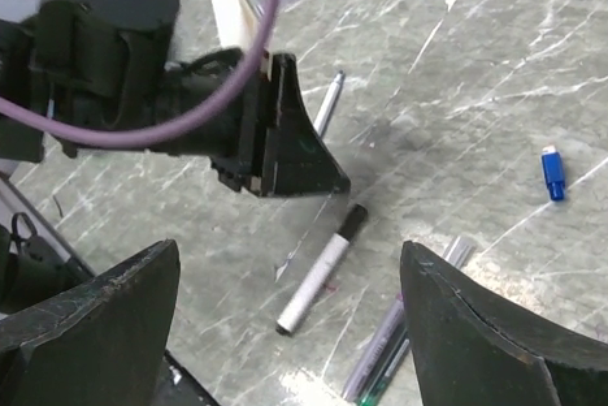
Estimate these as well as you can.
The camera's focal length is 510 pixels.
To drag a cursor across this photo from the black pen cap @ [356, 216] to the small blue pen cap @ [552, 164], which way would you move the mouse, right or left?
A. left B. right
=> B
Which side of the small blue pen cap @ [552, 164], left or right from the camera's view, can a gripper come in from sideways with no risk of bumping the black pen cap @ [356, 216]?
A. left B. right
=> B
